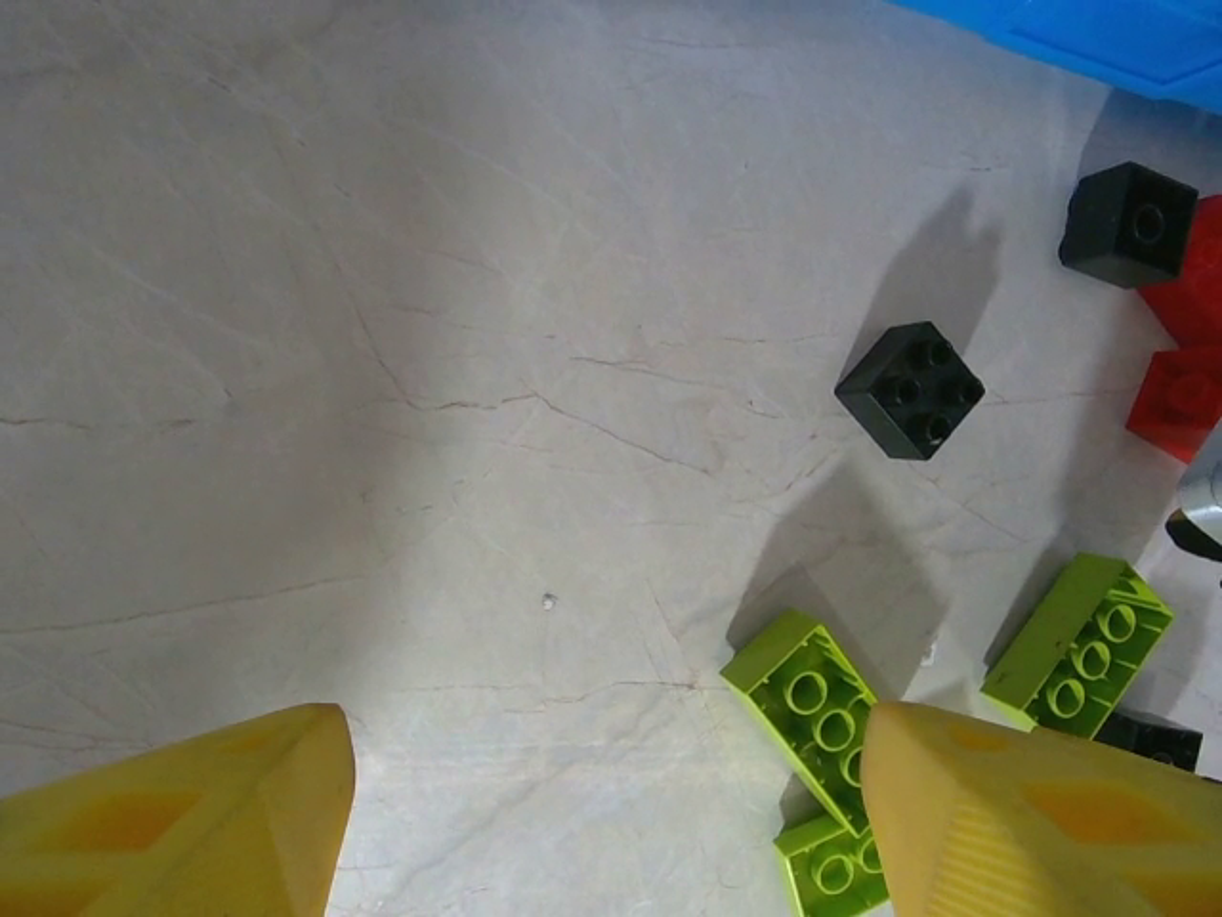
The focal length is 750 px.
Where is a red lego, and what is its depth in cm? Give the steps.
Pixel: (1177, 409)
Edges: (1162, 448), (1203, 349)
Size in pixels = √((1203 − 1162)² + (448 − 349)²) = 107 px
Physical size ≈ 3.7 cm
Distance = focal length × physical size / size in pixels = 750 × 3.7 / 107 = 25.9 cm
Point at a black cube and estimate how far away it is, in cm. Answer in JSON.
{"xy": [1131, 214], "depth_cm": 24.4}
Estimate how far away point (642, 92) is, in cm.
22.2
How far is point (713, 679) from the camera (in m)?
0.24
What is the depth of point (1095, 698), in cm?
25.6
